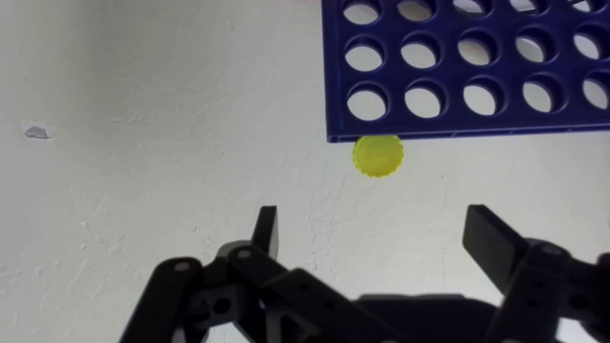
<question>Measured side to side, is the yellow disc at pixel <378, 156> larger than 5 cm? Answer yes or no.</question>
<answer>no</answer>
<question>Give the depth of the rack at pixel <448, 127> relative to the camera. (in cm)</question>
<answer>20.4 cm</answer>
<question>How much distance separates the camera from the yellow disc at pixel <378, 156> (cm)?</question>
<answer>21.6 cm</answer>
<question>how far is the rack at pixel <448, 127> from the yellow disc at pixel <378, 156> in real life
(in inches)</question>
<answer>1.7 in</answer>
